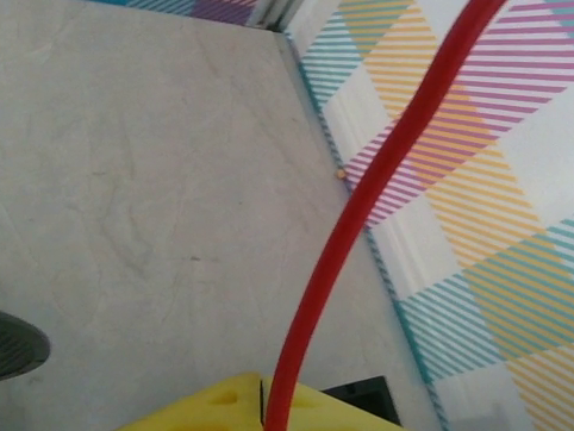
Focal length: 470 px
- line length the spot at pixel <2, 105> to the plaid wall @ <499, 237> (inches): 17.7
